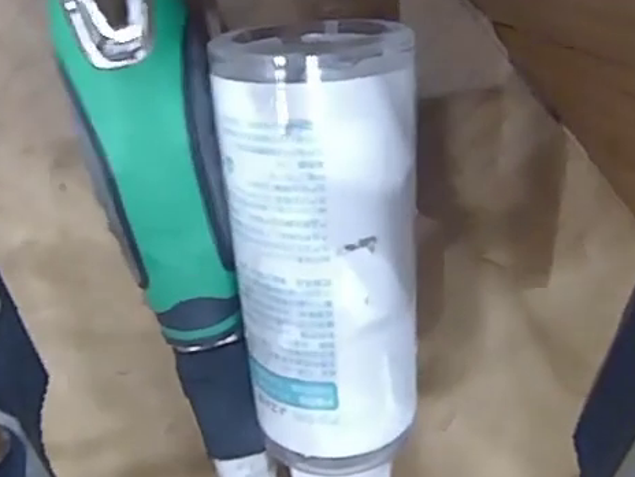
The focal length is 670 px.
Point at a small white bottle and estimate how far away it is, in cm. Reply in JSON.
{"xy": [312, 107], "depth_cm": 11.7}
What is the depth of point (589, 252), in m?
0.18
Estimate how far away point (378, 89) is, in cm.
11.9
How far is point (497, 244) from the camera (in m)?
0.17
